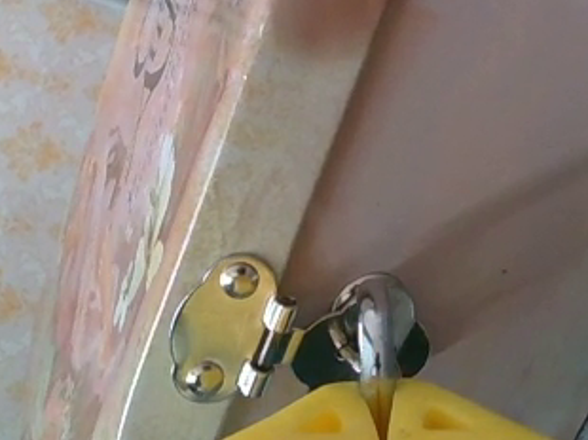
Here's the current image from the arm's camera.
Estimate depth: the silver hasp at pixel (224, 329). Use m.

0.105

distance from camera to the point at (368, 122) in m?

0.095

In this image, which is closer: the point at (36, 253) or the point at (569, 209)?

point at (569, 209)

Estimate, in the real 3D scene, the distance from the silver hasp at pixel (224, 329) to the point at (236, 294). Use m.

0.006

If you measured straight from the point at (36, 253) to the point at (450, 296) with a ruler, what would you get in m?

0.663

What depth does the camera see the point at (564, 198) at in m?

0.111

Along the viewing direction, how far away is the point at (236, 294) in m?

0.102

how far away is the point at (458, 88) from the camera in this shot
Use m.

0.097

